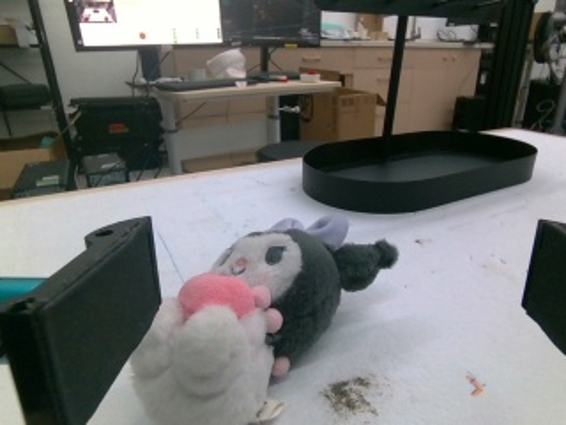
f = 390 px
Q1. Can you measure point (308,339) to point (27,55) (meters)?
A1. 3.032 m.

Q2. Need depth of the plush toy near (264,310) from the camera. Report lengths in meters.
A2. 0.152 m.

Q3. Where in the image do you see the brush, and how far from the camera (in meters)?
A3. This photo doesn't show any brush.

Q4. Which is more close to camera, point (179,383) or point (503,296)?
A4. Point (179,383).

